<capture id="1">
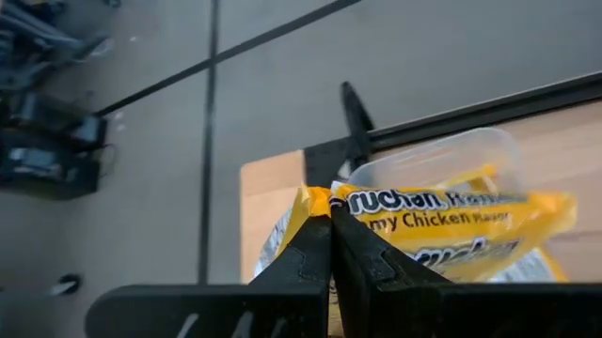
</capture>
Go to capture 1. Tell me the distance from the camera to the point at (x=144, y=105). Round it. About 2.1 m
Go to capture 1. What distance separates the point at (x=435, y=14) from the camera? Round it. About 1.3 m
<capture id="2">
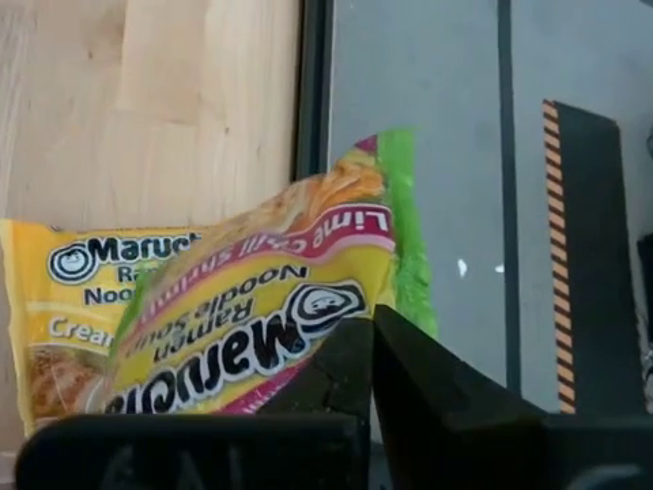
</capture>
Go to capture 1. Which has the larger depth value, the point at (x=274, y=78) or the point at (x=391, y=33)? The point at (x=274, y=78)
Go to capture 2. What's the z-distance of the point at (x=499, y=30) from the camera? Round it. About 1.7 m
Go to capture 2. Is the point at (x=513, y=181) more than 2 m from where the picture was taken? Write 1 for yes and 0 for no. 0
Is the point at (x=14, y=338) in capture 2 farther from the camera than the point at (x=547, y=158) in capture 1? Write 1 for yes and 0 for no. 0
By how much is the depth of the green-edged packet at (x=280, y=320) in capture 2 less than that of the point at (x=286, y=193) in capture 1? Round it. 0.3 m
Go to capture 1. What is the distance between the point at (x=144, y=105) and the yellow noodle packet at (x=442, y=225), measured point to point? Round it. About 2.4 m
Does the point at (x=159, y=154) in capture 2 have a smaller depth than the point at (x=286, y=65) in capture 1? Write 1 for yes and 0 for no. 1
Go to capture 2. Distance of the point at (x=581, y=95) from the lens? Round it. About 1.9 m
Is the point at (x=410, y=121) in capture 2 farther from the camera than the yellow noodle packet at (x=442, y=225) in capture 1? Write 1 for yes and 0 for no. 1
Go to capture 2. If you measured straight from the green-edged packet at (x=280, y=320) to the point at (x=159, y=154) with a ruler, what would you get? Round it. About 0.2 m
